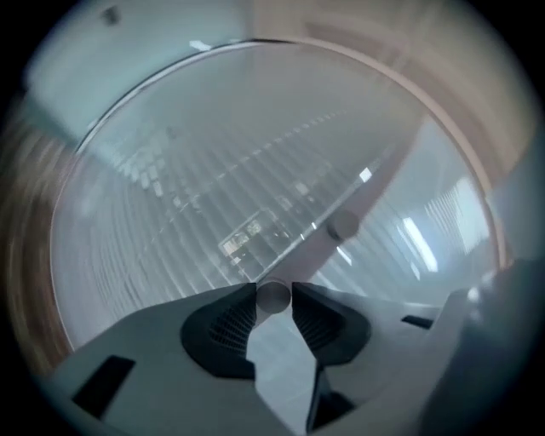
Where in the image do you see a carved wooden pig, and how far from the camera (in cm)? not found
